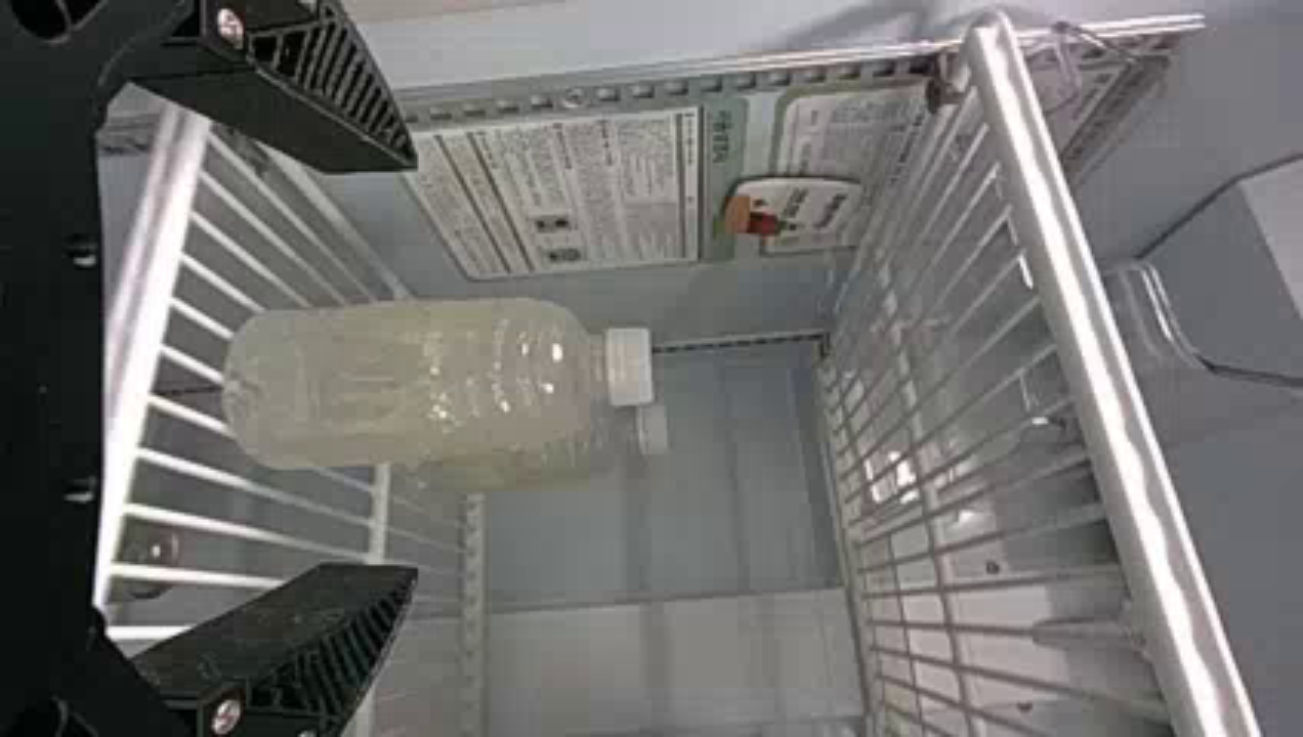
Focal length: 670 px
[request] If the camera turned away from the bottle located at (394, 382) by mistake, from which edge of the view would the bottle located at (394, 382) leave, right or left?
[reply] left
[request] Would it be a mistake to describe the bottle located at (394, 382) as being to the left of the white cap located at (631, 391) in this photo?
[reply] no
